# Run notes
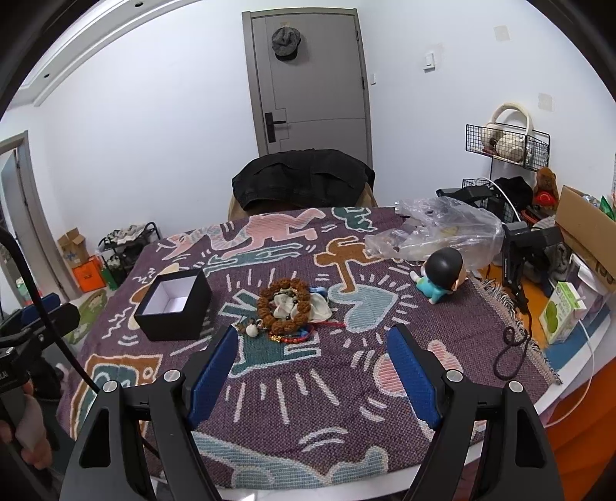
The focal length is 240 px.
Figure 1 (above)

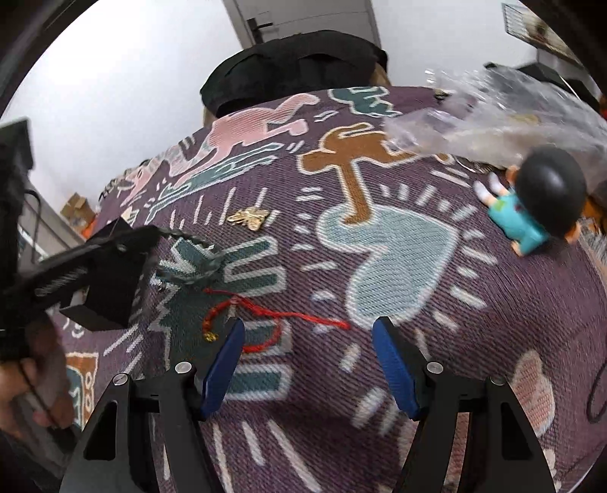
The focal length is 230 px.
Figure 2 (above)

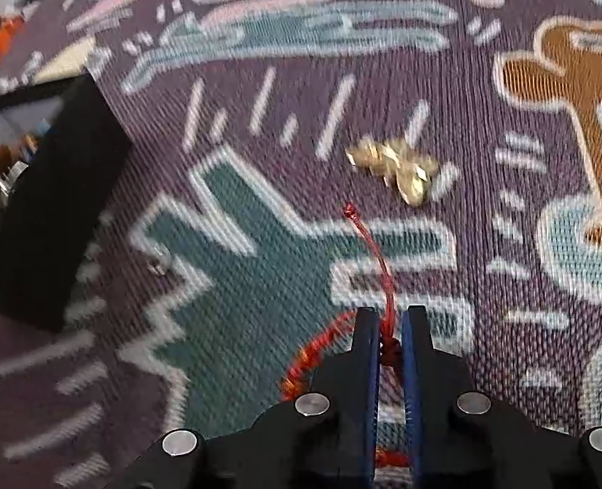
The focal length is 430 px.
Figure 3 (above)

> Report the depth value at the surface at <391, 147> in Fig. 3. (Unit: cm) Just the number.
19.1
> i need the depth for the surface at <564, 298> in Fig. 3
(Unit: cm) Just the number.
14.1
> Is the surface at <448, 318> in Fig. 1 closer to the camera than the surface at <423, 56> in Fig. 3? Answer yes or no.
no
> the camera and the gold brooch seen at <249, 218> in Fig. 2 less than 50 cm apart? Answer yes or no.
yes
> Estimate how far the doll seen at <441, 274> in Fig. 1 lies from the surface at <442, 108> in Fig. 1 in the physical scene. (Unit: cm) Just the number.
96.0
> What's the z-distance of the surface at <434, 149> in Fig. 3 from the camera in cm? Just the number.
19.0
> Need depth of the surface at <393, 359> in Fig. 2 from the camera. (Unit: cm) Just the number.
8.4
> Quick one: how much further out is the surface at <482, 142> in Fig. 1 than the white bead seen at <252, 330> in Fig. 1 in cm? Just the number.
21.1
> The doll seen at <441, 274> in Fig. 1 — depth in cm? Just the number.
30.1
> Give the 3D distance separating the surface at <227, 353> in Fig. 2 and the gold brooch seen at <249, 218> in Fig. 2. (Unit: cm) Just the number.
14.9
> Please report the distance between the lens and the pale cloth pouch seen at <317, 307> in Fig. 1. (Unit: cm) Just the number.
34.0
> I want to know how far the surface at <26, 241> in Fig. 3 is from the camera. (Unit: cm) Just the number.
16.0
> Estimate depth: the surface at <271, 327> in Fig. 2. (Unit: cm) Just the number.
15.2
